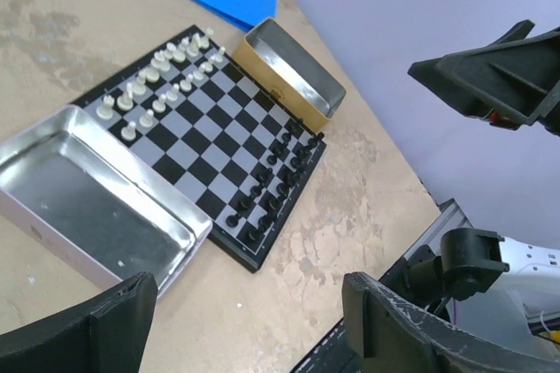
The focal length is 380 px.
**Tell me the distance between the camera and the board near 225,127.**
0.526m

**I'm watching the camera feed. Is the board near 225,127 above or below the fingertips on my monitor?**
Above

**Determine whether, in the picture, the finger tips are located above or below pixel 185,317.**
Above

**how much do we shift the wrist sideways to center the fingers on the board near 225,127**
Left 0.059m

